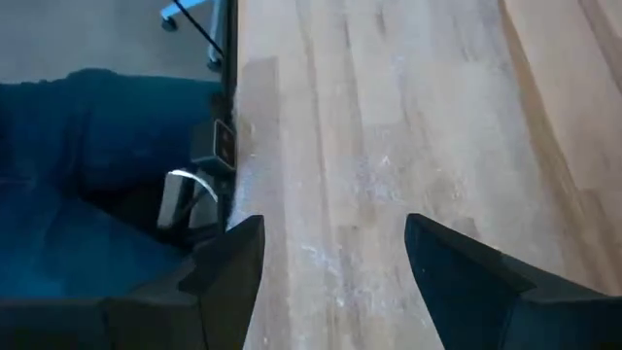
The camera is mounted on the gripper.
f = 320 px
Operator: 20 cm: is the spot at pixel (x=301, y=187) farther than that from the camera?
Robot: yep
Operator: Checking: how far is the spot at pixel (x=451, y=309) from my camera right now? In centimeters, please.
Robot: It's 7.9 cm away.
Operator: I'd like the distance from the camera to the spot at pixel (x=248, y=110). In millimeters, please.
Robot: 356 mm from the camera.
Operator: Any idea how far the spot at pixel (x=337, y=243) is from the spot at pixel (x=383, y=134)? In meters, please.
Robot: Somewhere around 0.119 m.
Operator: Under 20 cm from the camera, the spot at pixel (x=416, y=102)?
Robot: nope
